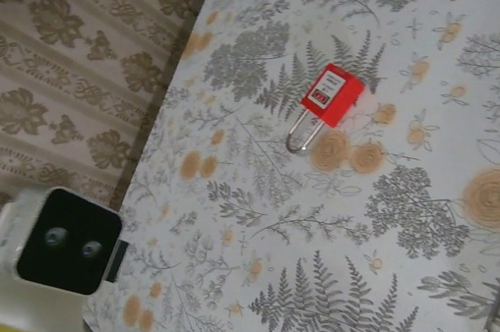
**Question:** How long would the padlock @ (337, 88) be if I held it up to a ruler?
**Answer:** Roughly 3.5 in

